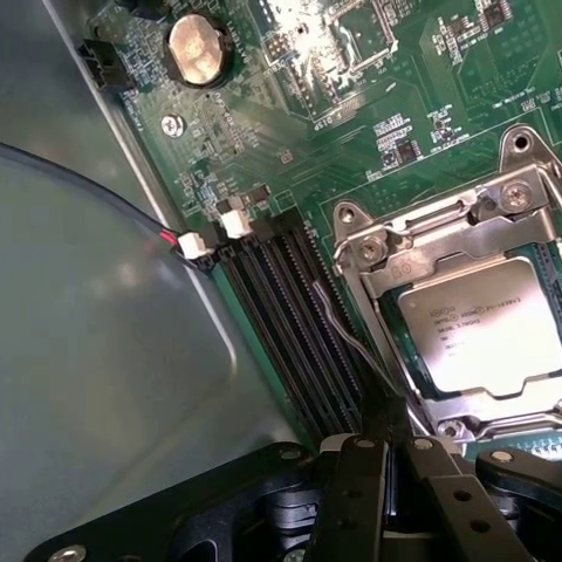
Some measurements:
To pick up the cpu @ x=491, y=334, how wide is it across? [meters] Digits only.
0.043

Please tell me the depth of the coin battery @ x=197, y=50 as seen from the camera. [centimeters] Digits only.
14.6

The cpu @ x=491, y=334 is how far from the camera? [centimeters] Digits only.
14.3

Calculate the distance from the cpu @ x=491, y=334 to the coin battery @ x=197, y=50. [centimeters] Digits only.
12.9

